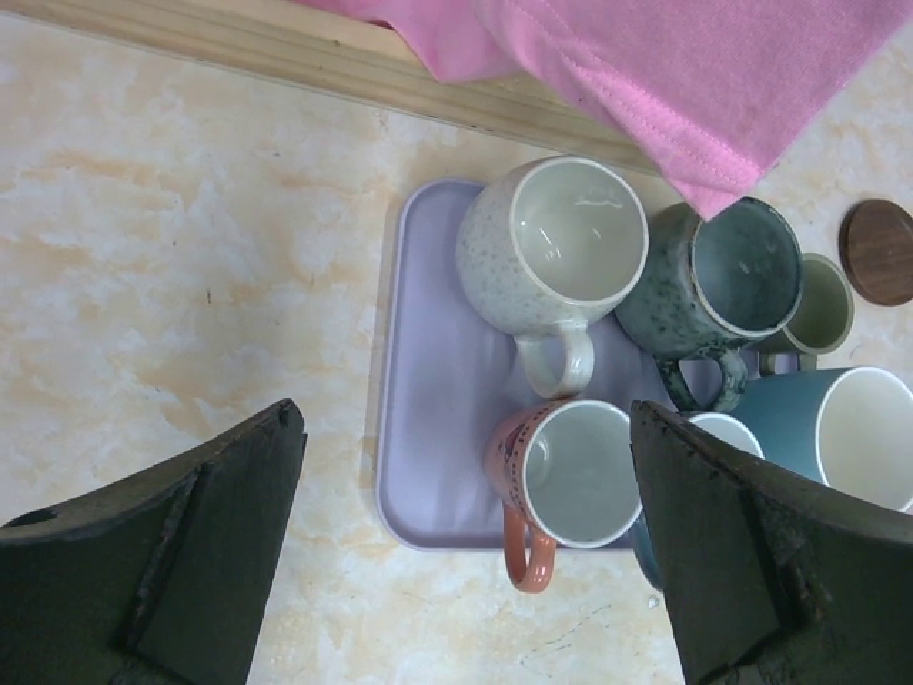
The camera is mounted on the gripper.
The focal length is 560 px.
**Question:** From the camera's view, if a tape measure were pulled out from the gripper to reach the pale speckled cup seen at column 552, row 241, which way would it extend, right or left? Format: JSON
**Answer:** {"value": "right"}

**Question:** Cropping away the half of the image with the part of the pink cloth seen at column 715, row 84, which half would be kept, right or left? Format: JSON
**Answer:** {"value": "left"}

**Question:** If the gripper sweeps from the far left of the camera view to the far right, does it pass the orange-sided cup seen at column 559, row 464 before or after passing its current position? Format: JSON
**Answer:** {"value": "after"}

